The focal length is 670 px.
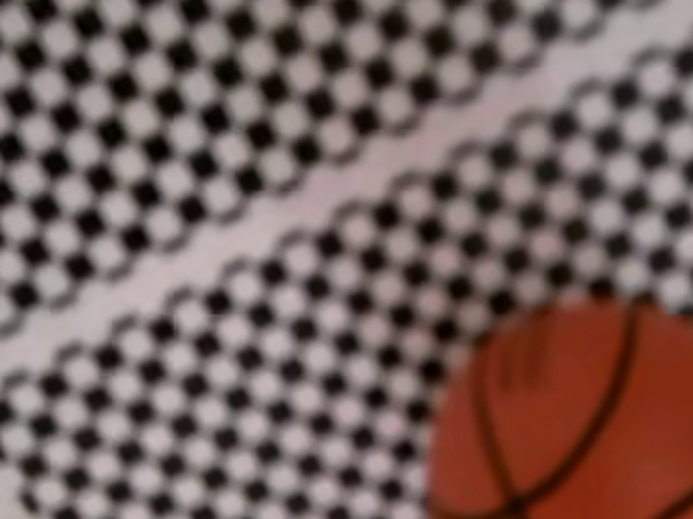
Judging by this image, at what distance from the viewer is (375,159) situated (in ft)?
0.426

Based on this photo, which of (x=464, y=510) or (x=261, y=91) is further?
(x=261, y=91)

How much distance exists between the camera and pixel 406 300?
0.434ft

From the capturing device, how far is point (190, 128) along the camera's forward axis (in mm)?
133

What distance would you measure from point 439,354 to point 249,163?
0.053 meters

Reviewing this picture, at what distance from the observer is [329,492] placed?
0.453ft

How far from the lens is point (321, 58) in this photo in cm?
13.5

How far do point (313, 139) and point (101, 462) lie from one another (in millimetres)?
79

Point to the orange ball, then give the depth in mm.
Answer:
(620, 489), 77 mm

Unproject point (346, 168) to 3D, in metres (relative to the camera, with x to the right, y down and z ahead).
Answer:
(0.000, -0.017, 0.131)

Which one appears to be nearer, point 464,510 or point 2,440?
point 464,510

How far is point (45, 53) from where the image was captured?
0.138 metres

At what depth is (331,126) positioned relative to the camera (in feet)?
0.428

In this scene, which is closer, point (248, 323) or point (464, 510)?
point (464, 510)

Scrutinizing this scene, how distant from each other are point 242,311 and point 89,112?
47 mm

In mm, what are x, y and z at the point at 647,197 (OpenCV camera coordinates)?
(60, -12, 130)

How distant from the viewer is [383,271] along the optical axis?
0.453 ft
